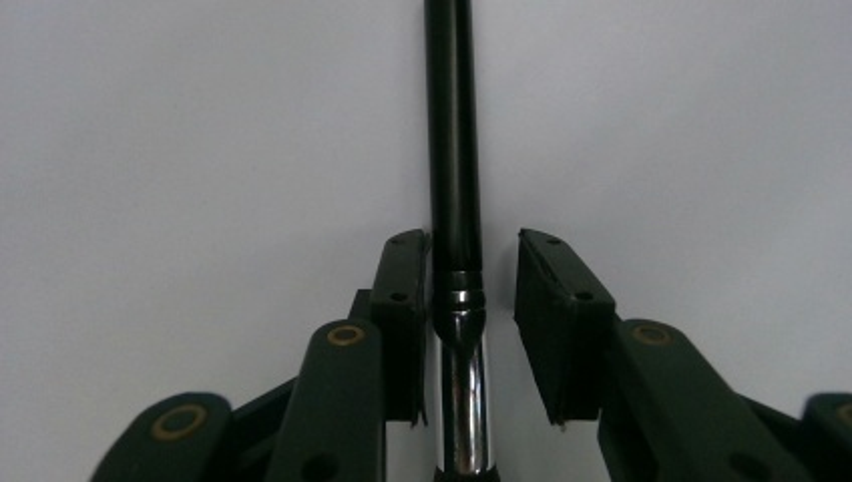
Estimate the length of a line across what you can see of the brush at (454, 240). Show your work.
Real size ≈ 1.0 cm
Edge pixels: (433, 241), (481, 240)
Size in pixels = √((481 - 433)² + (241 - 240)²) = 48 px
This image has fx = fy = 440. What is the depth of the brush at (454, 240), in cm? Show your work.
Depth = focal length × real size / size in pixels = 440 × 1.0 / 48 = 9.2 cm
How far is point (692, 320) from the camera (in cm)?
11.0
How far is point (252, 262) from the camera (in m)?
0.11
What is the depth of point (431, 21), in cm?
9.3
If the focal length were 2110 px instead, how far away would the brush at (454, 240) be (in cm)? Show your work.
Depth = focal length × real size / size in pixels = 2110 × 1.0 / 48 = 44.0 cm
